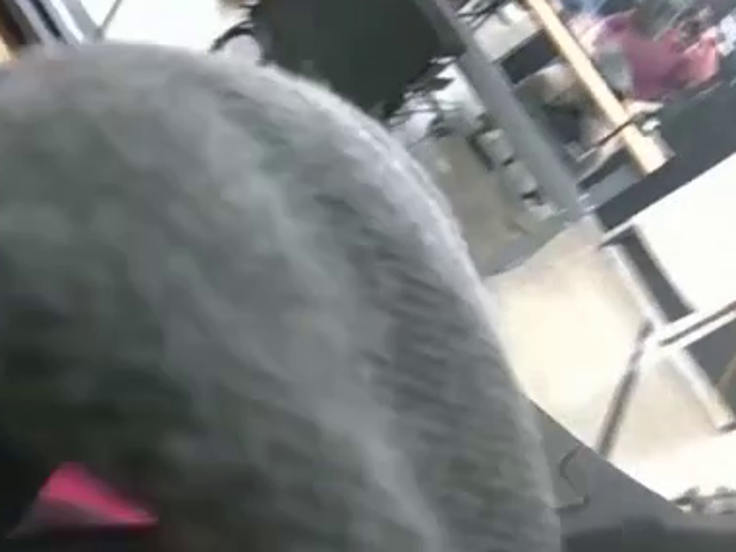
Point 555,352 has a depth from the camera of 2.90 metres.
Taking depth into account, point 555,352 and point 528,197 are 0.76 metres apart.
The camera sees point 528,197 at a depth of 2.65 metres.
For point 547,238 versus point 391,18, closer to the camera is point 391,18.
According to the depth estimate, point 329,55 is 2.29 metres from the camera.
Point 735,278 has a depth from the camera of 4.30 metres.
